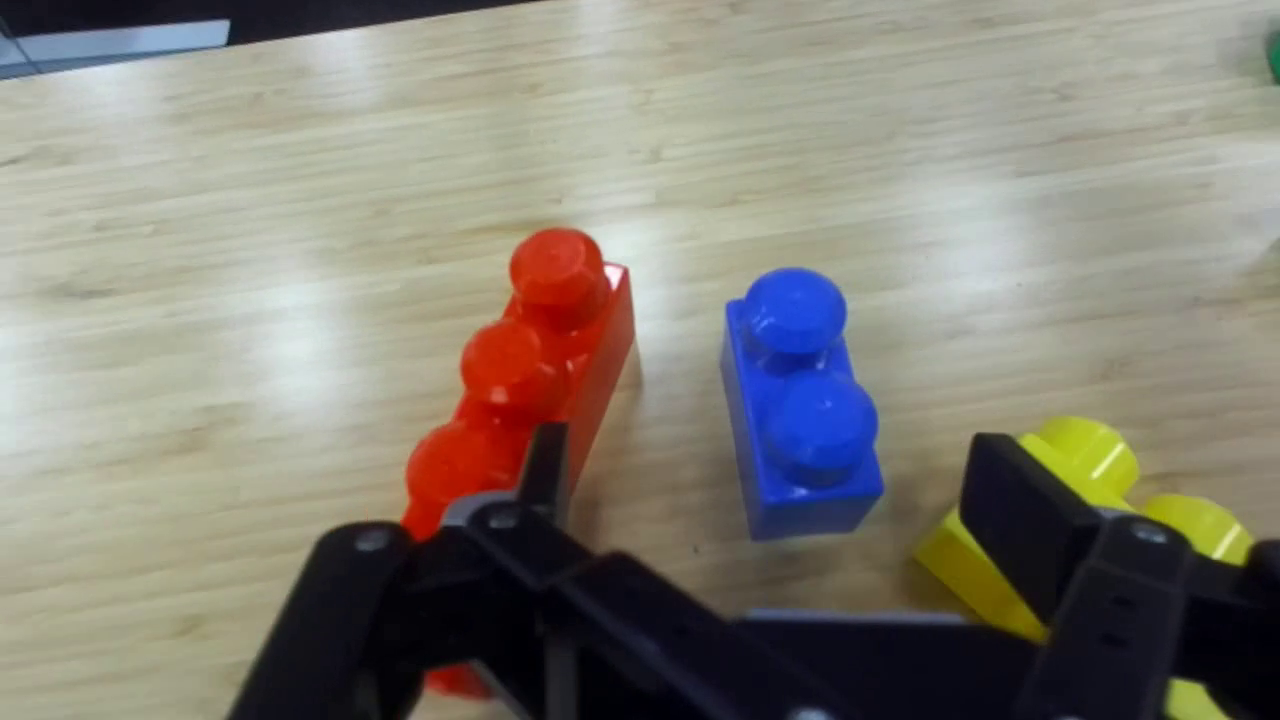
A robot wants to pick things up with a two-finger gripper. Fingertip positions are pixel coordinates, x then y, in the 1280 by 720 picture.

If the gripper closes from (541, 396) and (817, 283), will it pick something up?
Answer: No

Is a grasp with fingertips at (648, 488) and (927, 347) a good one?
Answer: Yes

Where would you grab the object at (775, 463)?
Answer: [[694, 419], [891, 404]]

